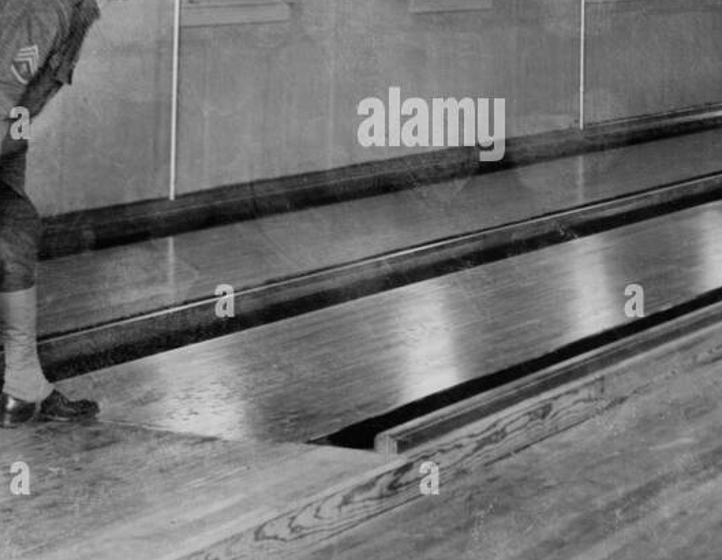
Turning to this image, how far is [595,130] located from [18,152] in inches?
323

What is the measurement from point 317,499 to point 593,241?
14.2 ft

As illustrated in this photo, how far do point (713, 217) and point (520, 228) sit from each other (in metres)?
1.05

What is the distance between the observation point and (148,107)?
9.54m

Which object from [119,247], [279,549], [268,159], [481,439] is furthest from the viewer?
[268,159]

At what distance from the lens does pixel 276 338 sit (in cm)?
684

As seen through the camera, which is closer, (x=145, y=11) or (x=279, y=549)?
(x=279, y=549)

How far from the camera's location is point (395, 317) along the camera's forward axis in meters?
7.19

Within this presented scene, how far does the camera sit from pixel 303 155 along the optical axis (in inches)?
419

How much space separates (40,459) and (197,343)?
1745mm

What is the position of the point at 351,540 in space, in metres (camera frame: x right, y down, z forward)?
(-0.02, 0.58, 4.83)

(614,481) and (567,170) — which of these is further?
(567,170)

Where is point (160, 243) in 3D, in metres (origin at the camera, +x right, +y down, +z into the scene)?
(-0.81, -0.15, 8.67)

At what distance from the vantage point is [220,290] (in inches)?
294

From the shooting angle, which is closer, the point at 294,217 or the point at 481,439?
the point at 481,439

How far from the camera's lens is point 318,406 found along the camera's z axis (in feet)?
19.4

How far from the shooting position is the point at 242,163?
10189mm

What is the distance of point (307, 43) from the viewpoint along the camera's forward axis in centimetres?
1060

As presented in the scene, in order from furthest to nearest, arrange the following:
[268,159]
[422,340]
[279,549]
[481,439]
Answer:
[268,159]
[422,340]
[481,439]
[279,549]

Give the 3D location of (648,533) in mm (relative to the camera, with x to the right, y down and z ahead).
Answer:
(654, 574, 4861)

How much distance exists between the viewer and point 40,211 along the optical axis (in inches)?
358

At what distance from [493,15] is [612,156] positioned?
42.1 inches

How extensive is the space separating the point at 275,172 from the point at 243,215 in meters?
0.98
